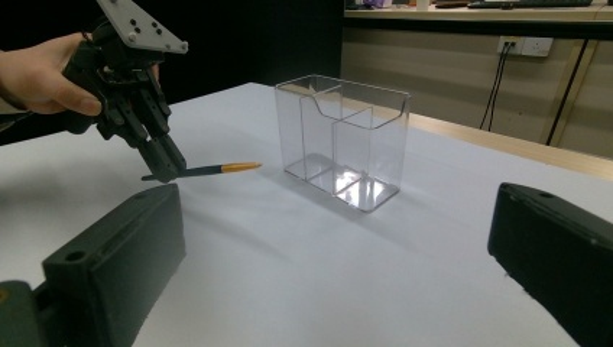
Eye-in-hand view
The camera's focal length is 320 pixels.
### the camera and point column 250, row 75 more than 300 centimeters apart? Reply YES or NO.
NO

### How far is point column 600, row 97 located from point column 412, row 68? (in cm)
about 72.9 centimeters

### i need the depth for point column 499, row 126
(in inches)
about 54.6 inches

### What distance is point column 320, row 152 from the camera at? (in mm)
about 306 millimeters

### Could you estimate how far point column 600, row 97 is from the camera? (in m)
about 1.126 meters

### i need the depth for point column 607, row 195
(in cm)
about 29.4 centimeters

